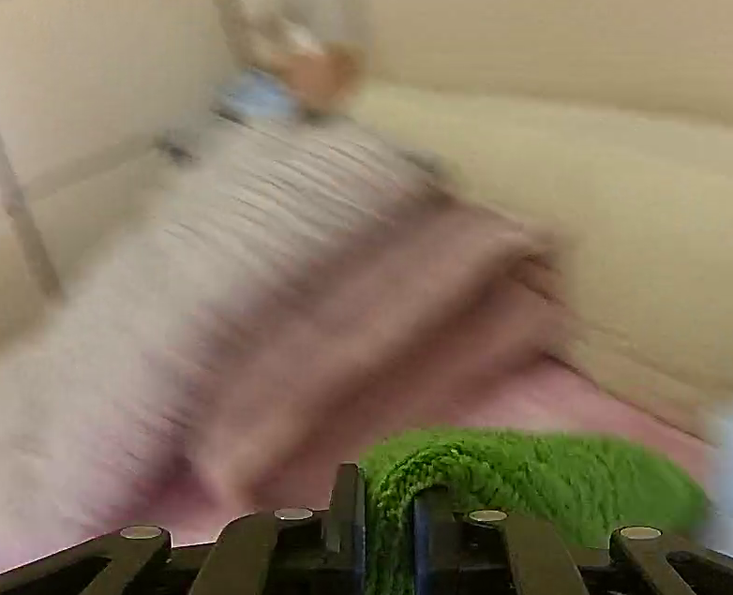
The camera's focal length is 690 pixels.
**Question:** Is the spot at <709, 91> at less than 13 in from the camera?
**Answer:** no

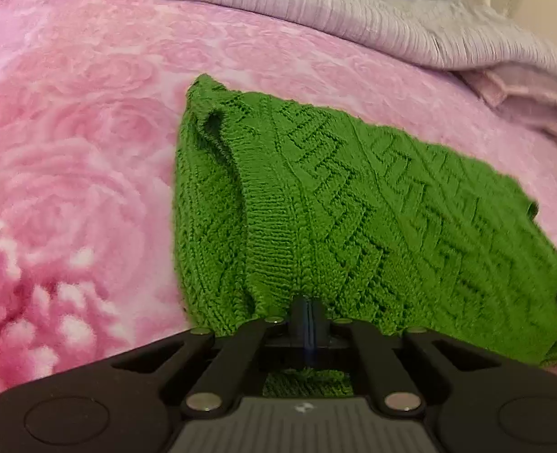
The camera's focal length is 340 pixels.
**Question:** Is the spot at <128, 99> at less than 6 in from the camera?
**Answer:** no

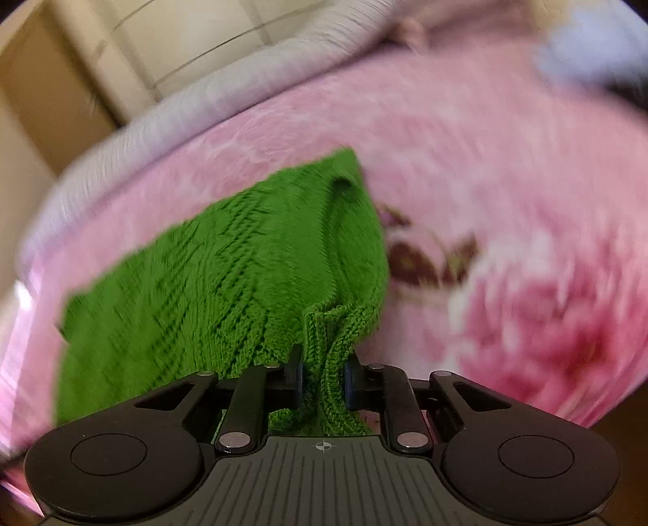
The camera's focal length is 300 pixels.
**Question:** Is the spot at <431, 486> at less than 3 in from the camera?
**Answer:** yes

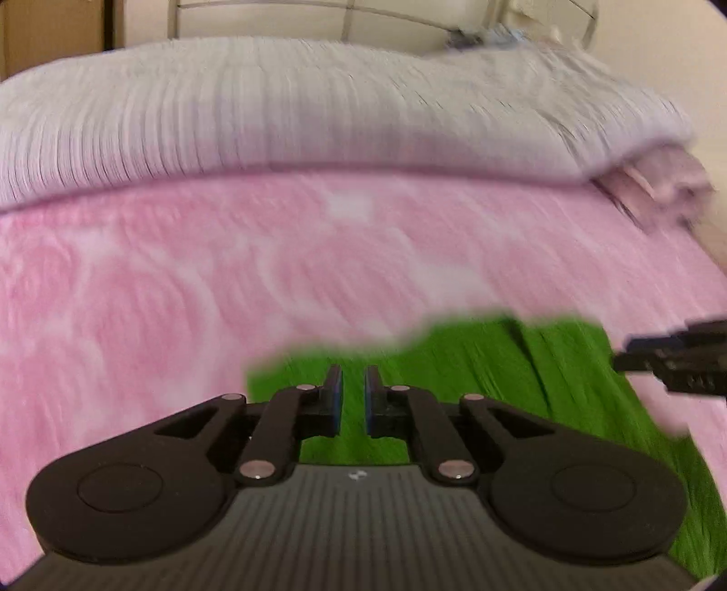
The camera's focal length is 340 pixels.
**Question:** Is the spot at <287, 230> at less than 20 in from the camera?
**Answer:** yes

